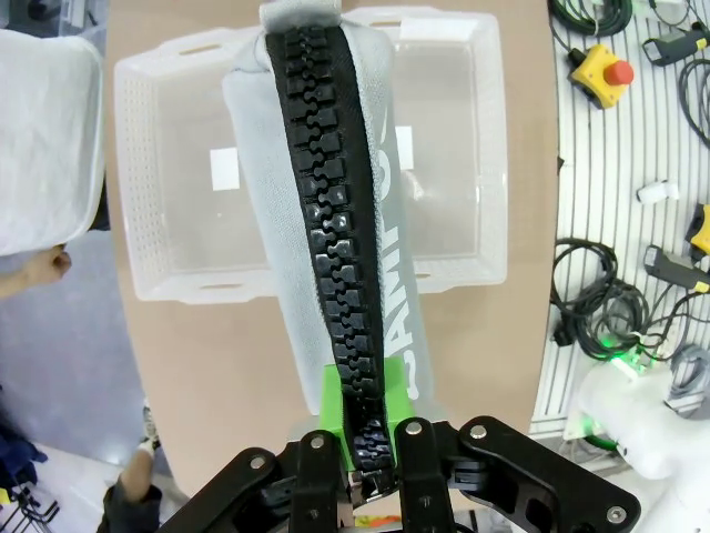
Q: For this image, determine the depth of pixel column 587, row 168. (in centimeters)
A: Depth: 54 centimeters.
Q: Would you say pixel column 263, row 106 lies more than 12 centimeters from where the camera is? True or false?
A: true
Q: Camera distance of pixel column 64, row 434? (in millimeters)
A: Estimated at 1756 millimeters.
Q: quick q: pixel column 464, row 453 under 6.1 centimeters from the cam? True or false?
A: false
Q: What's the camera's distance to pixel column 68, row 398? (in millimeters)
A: About 1667 millimeters.
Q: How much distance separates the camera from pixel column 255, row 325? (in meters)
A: Somewhere near 0.50 meters.
